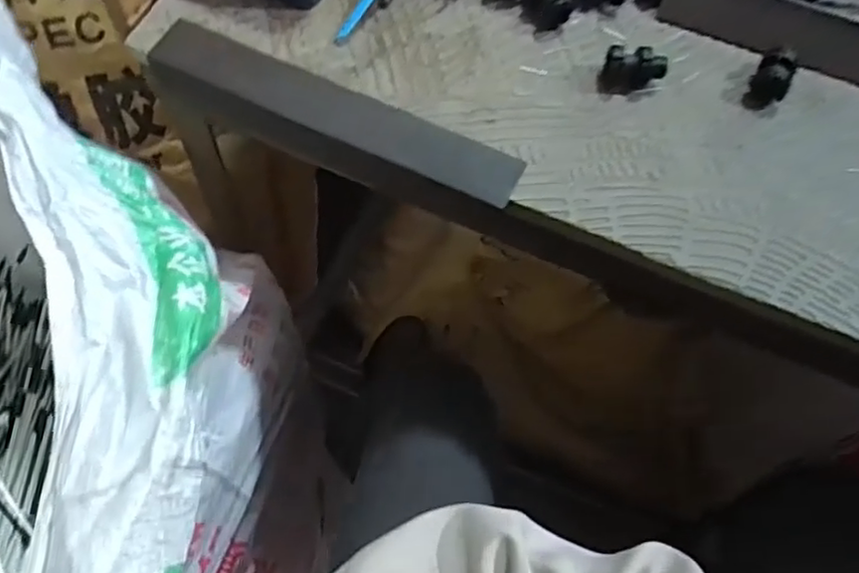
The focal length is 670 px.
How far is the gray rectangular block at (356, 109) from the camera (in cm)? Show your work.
Edges: (162, 38), (515, 185)
Real size ≈ 23.2 cm
Size in pixels = sqrt((515 - 162)^2 + (185 - 38)^2) = 382 px
Distance = focal length * real size / size in pixels = 670 * 23.2 / 382 = 40.7 cm
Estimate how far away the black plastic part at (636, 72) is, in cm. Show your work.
Edges: (600, 69), (667, 69)
Real size ≈ 4.2 cm
Size in pixels = 667 - 600 = 67 px
Distance = focal length * real size / size in pixels = 670 * 4.2 / 67 = 42.0 cm
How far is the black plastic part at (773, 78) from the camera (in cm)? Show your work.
Edges: (783, 47), (759, 110)
Real size ≈ 4.3 cm
Size in pixels = sqrt((783 - 759)^2 + (110 - 47)^2) = 67 px
Distance = focal length * real size / size in pixels = 670 * 4.3 / 67 = 43.0 cm
